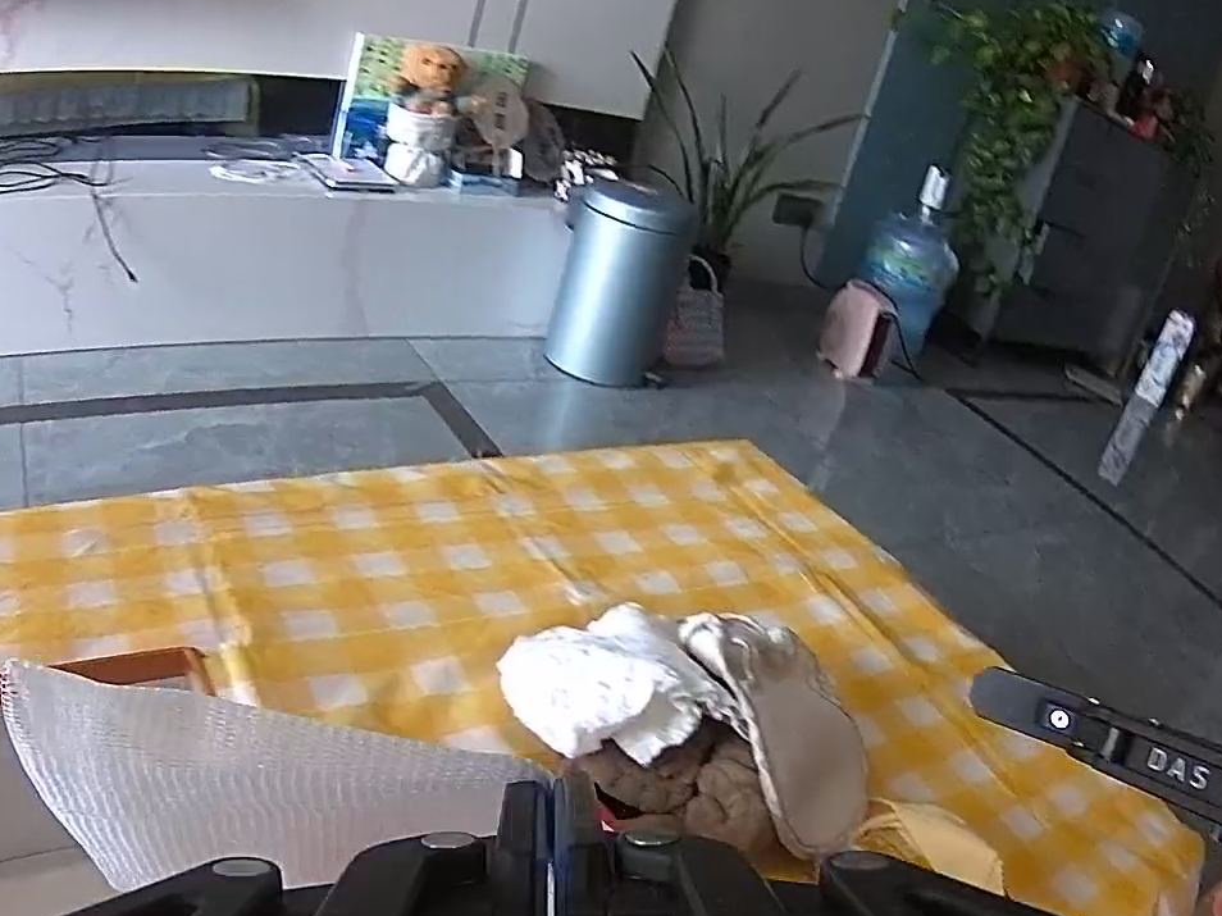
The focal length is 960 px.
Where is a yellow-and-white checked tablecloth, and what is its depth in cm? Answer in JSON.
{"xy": [363, 586], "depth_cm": 57.6}
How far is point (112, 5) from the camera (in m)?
1.388
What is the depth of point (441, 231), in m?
1.765
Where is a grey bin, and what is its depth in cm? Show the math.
Location: (619, 278)
Opposite edges: (563, 273), (676, 295)
Size in pixels = √((676 - 563)² + (295 - 273)²) = 115 px
Actual size ≈ 22.7 cm
Depth = focal length × actual size / size in pixels = 960 × 22.7 / 115 = 189.5 cm
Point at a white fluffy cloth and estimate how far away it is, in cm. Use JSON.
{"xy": [600, 695], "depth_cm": 44.8}
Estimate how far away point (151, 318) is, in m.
1.574
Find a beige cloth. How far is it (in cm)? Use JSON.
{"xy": [792, 739], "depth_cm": 47.1}
